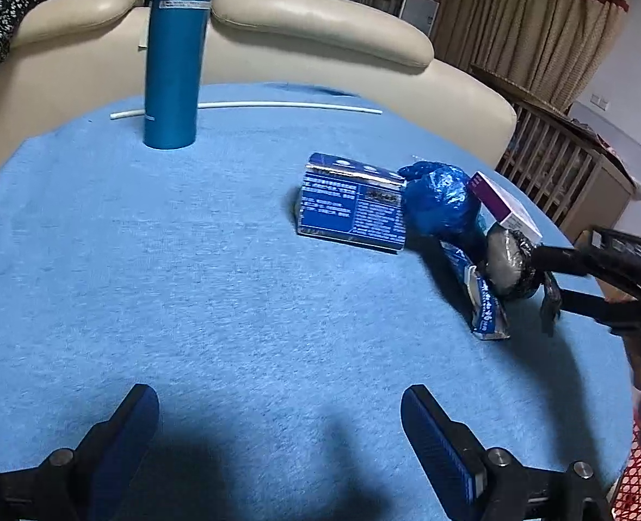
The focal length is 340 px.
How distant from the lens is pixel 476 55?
9.483 feet

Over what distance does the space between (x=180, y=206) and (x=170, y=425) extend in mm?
185

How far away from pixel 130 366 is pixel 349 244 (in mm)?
193

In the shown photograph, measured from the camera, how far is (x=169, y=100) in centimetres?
30.6

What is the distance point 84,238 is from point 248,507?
21.3 centimetres

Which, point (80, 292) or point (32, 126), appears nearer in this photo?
point (80, 292)

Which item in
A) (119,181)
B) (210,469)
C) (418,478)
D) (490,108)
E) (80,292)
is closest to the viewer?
(210,469)

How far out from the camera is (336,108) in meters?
0.63

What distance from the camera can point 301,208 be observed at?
0.856 feet

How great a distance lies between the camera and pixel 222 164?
333mm

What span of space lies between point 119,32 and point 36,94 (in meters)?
0.26

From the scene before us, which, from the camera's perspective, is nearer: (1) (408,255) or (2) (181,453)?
(2) (181,453)

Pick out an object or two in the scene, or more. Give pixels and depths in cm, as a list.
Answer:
- tall blue flask [175, 52]: 27.1 cm
- small blue packet [485, 302]: 23.3 cm
- black crinkled bag [510, 270]: 22.7 cm
- blue printed box [352, 204]: 26.6 cm
- crumpled blue wrapper [439, 199]: 24.7 cm
- cream sofa [322, 33]: 60.6 cm

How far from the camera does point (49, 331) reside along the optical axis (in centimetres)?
14.2

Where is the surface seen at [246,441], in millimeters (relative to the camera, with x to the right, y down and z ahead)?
(-33, 85, 138)

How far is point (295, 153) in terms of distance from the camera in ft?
1.30

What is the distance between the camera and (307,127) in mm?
491

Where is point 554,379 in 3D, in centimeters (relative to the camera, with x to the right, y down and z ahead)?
(21.4, 9.6, 23.0)
